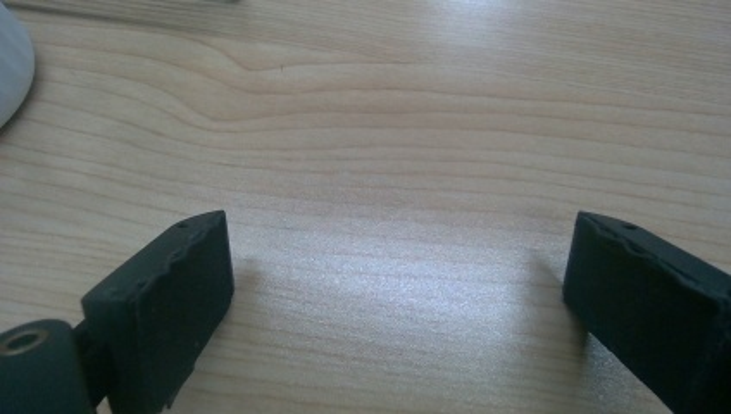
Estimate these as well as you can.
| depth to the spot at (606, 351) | 10cm |
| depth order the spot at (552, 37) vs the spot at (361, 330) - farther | the spot at (552, 37) |
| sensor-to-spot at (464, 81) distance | 14cm |
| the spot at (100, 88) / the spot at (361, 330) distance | 13cm |
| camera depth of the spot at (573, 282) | 9cm |
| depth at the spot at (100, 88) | 14cm |
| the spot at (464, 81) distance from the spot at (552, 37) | 5cm |
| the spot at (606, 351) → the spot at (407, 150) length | 8cm |
